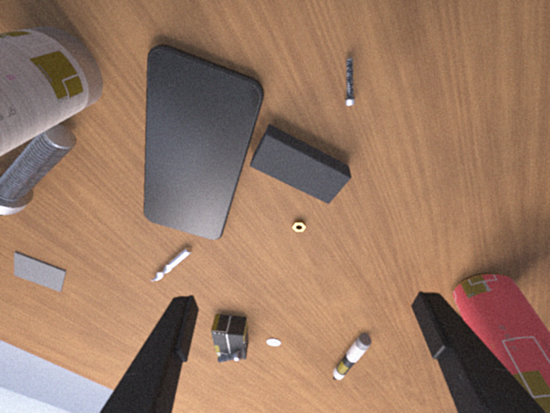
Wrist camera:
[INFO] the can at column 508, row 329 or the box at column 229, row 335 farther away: the box
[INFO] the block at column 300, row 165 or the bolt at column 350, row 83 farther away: the block
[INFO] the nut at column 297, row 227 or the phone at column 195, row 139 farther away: the nut
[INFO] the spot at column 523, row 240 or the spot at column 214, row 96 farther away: the spot at column 523, row 240
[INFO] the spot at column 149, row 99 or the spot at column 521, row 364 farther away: the spot at column 521, row 364
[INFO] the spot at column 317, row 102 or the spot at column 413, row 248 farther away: the spot at column 413, row 248
